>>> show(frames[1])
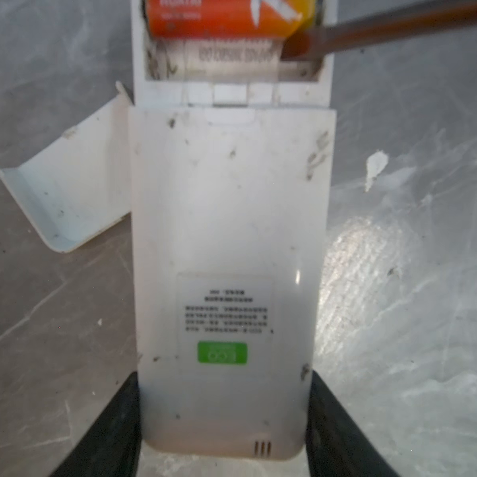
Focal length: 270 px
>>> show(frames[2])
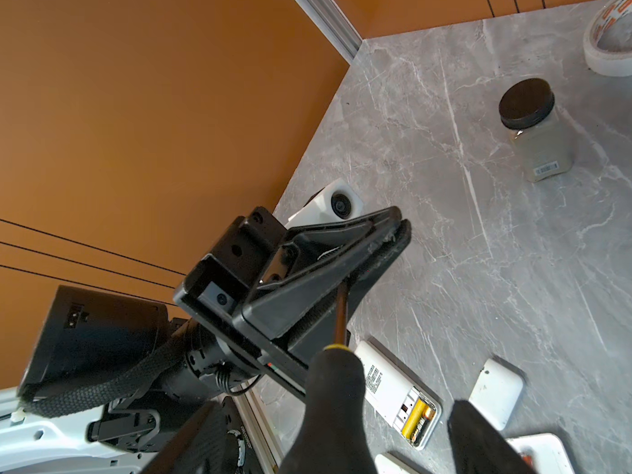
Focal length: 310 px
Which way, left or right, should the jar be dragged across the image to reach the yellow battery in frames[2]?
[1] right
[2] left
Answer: 2
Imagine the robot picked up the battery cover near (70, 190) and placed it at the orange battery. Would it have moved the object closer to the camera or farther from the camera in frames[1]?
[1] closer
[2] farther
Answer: 1
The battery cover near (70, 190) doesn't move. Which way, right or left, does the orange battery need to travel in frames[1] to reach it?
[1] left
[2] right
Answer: 1
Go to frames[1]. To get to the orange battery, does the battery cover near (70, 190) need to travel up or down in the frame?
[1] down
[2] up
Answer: 2
